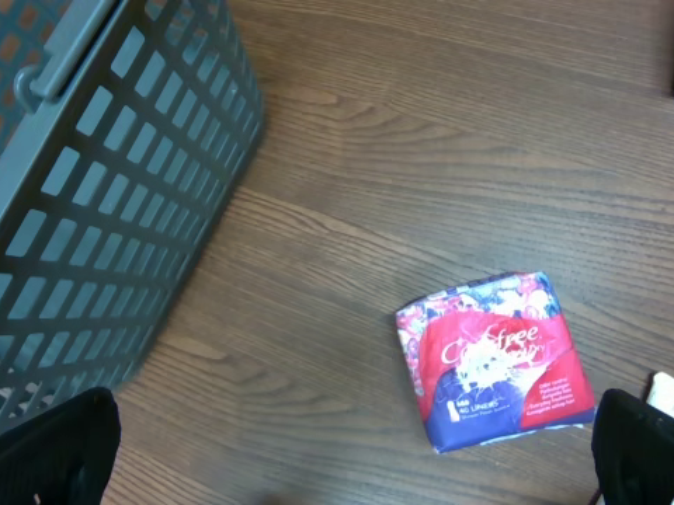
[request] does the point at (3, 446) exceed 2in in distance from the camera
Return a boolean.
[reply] true
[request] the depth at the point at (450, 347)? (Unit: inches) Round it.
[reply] It's roughly 14in from the lens.
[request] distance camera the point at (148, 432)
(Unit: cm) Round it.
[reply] 45cm, roughly.
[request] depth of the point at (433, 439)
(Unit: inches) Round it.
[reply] I'd say 14in.
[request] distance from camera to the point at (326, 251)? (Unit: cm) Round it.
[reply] Close to 45cm.
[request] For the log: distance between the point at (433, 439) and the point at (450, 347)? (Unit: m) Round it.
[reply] I'd say 0.07m.
